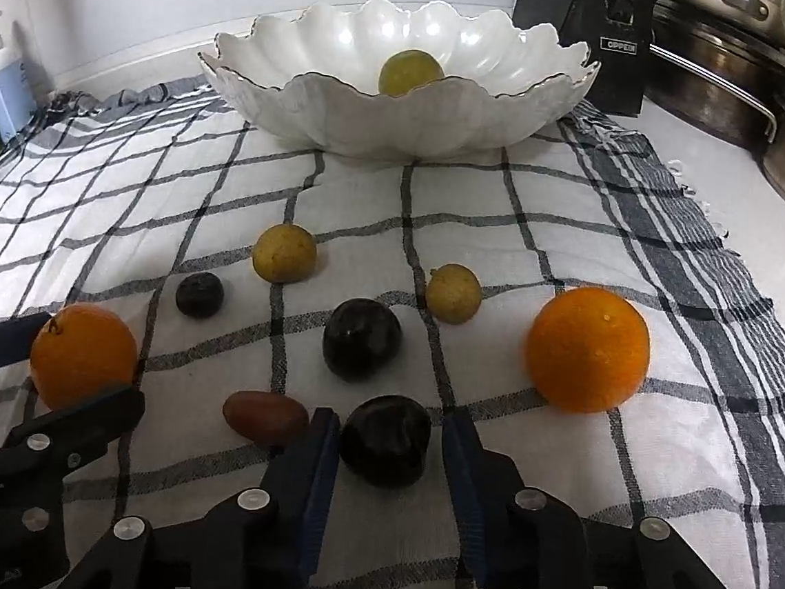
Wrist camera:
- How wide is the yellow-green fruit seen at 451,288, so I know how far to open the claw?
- The span of the yellow-green fruit seen at 451,288 from edge to edge is 0.021 m.
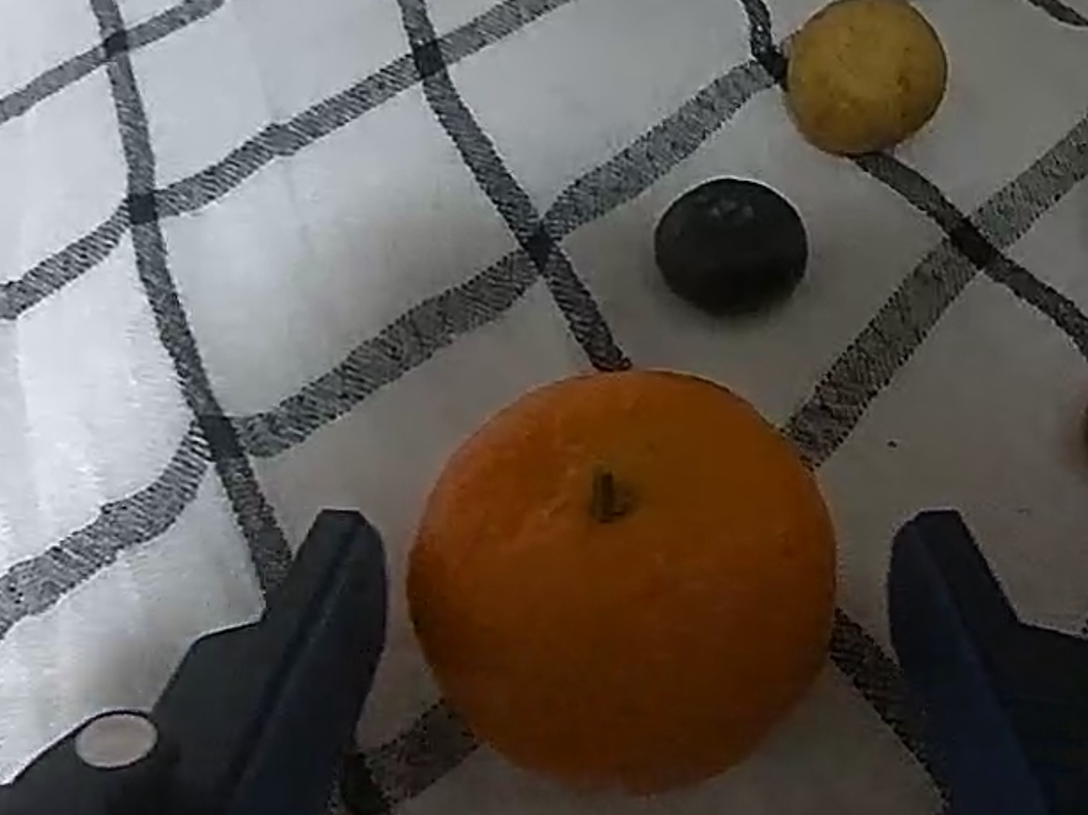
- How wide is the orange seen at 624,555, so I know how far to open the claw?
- The span of the orange seen at 624,555 from edge to edge is 0.043 m.
